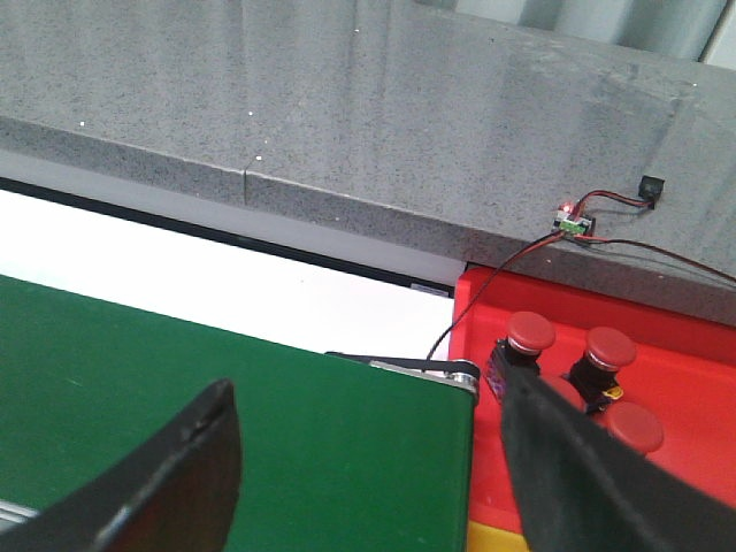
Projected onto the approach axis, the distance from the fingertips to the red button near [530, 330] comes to 29.1cm.
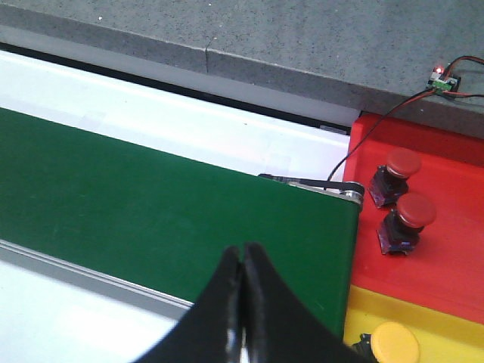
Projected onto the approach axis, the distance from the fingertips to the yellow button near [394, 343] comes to 13.1cm.
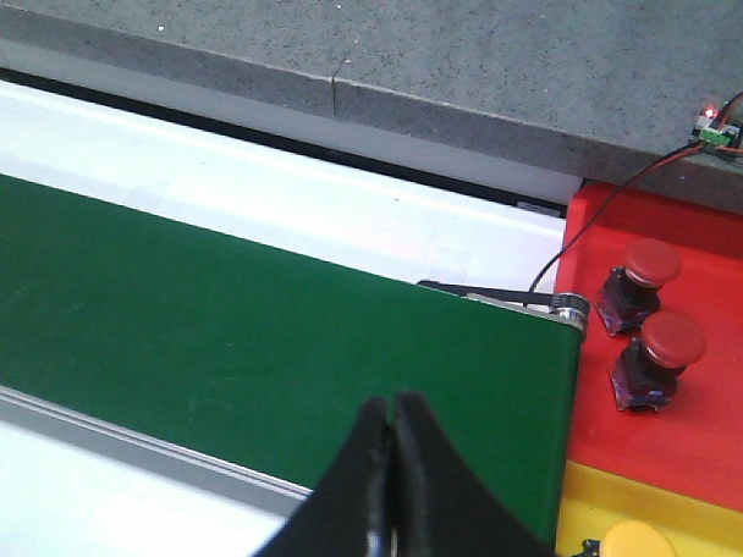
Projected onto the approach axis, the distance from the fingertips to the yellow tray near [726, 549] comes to 18.8cm.
